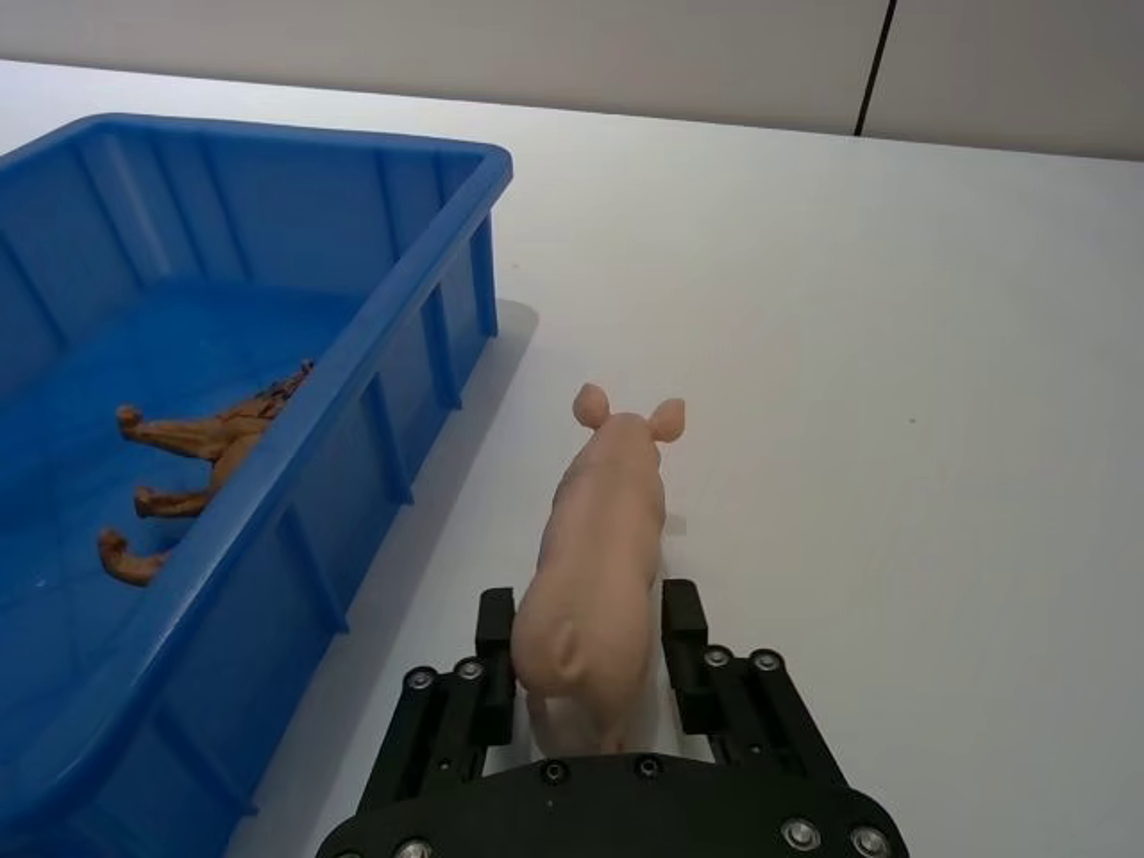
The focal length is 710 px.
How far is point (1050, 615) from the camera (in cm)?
19.9
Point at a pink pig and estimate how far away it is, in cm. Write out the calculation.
Location: (601, 572)
Edges: (536, 564), (656, 584)
Span in the image = sqrt((656 - 536)**2 + (584 - 564)**2) = 122 px
Real span ~ 2.7 cm
Distance from the camera = focal length * real span / span in the image = 710 * 2.7 / 122 = 15.7 cm
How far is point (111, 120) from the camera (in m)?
0.275
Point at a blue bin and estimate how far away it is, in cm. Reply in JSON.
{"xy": [270, 138], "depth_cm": 26.6}
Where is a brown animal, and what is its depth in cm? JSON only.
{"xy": [222, 437], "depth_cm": 20.5}
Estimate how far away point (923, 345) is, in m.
0.293
